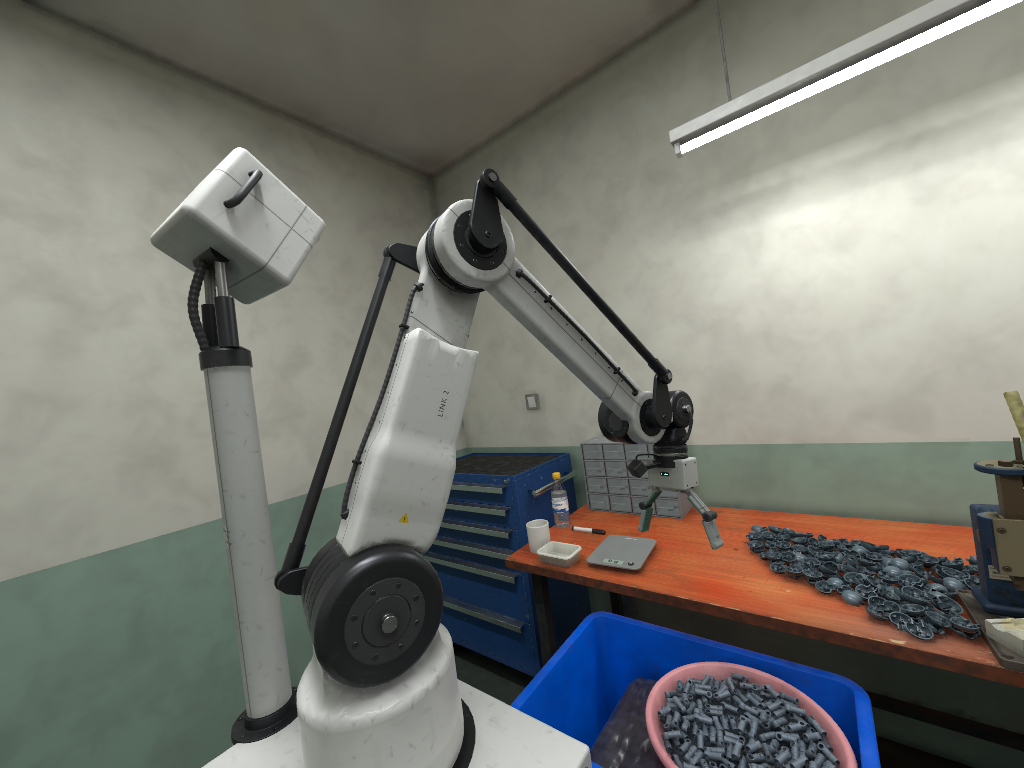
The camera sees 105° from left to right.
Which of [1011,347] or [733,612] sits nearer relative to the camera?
[733,612]

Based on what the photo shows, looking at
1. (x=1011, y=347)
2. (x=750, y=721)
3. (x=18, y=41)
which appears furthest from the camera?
(x=18, y=41)

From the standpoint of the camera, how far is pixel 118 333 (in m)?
1.28

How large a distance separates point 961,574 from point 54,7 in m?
2.96

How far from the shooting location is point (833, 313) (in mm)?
1319

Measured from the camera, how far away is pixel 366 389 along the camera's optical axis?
6.399 feet

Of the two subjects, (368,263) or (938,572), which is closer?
(938,572)

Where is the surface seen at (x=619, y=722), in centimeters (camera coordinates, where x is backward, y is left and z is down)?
(-88.3, -24.2, 76.3)

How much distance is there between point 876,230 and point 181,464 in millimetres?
2433

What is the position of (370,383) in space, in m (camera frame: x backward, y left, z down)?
(-1.971, 0.712, -0.003)

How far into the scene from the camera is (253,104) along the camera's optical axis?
168.1 cm

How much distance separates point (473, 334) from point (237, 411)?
185.8cm

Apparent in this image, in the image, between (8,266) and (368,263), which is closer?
(8,266)

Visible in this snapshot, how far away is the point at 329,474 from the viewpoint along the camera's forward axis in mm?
1762

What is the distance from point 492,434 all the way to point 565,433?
0.50 meters

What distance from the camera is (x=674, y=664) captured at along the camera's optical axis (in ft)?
3.29

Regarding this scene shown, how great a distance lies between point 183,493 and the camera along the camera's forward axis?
1.36m

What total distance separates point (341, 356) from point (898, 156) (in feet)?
7.14

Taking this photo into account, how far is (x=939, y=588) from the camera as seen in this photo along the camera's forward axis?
0.87 meters

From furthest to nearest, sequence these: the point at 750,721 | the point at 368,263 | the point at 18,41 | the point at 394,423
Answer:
1. the point at 368,263
2. the point at 18,41
3. the point at 750,721
4. the point at 394,423

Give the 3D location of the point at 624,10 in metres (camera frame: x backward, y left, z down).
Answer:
(-1.491, -0.428, -1.421)

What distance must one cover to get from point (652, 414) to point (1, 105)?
198.3 centimetres

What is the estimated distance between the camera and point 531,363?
209.4 centimetres
